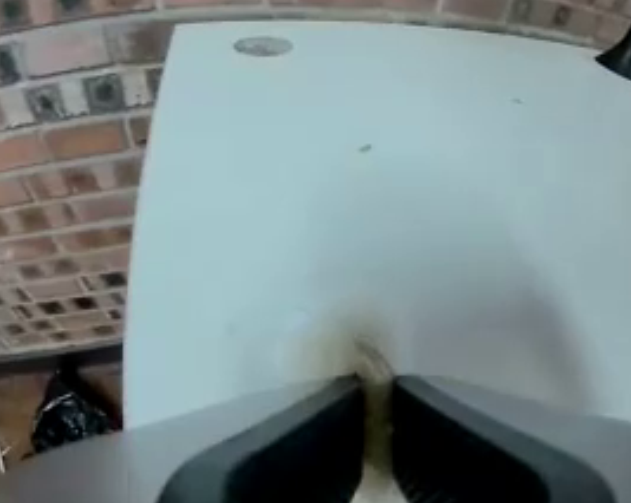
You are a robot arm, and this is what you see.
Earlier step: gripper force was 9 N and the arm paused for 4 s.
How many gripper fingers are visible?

There are two gripper fingers visible.

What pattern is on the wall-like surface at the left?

Brick

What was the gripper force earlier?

9 N

Judging from the image, how far is the table seen at (497,220) from the spot seen at (362,367)? Tell me briefly.

roughly 12.6 cm

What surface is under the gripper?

A plain white tabletop

